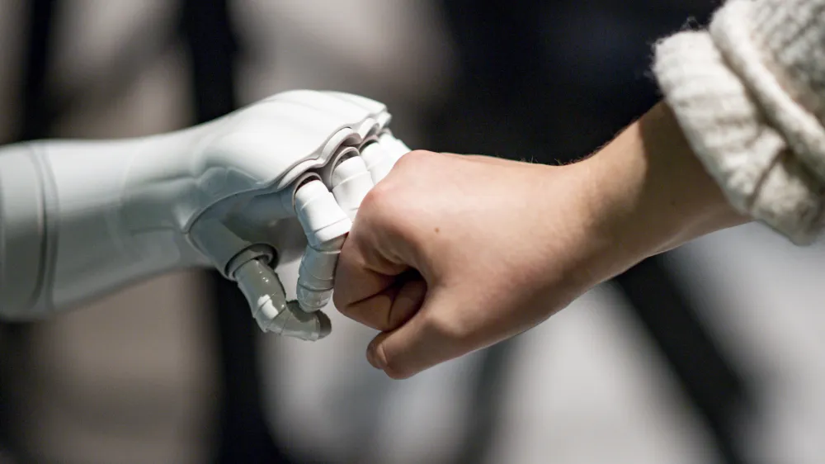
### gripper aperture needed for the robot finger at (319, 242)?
15 millimetres

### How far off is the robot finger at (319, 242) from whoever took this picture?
440 millimetres

